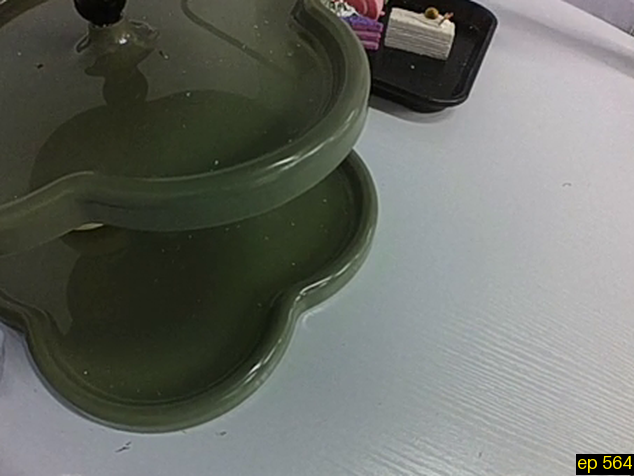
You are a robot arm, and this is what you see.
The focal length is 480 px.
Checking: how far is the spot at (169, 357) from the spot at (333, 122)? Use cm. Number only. 15.7
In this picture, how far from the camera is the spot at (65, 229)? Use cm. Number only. 14.4
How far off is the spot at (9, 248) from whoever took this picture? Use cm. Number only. 13.6
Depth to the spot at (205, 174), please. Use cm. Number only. 14.7
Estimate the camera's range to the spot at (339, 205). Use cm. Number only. 31.6
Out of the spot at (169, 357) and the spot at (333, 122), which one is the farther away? spot at (169, 357)
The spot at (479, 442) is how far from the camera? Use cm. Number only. 23.4
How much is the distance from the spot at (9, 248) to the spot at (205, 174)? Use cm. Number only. 7.2
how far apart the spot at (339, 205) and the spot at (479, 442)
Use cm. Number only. 17.3
